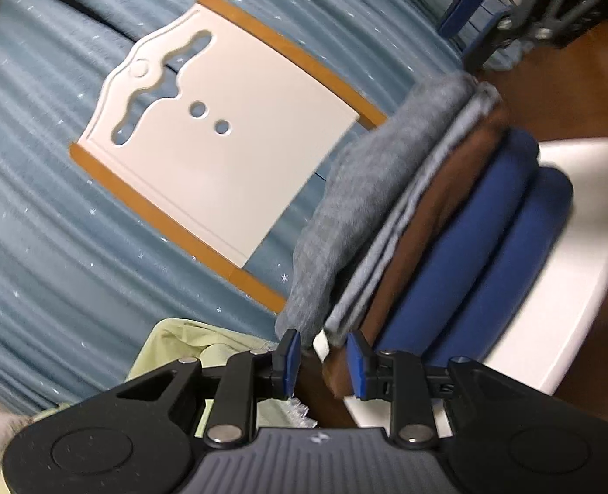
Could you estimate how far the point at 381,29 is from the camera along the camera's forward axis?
1.346 meters

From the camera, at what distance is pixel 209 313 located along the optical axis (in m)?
1.101

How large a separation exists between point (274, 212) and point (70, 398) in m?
1.065

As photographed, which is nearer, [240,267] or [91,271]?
[240,267]

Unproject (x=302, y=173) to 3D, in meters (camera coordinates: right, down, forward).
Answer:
(-0.004, -0.125, 0.546)

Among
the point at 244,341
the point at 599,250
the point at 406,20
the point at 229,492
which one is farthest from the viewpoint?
the point at 406,20

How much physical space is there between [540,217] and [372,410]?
0.784 feet

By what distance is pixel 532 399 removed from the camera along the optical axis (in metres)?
0.058

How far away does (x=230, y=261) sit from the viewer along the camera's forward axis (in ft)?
1.747

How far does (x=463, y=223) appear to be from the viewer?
20.8 centimetres

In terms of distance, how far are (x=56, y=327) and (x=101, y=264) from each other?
34.4 cm

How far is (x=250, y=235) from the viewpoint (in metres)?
0.536

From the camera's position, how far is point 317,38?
138.2 centimetres

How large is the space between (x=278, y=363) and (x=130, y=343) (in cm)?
119.9

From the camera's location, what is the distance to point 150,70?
0.472 m

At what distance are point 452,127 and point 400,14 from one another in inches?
70.93

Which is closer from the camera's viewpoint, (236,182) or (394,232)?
(394,232)

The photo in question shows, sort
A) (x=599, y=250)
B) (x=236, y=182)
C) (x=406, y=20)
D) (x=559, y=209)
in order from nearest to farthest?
(x=599, y=250), (x=559, y=209), (x=236, y=182), (x=406, y=20)

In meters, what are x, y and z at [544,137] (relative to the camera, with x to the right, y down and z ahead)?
(0.890, -0.427, 0.929)

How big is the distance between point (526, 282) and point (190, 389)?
0.838 ft

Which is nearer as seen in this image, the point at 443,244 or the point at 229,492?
the point at 229,492

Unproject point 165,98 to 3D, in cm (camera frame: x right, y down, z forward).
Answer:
(-24.2, -25.7, 48.7)

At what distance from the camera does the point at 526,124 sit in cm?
104.9
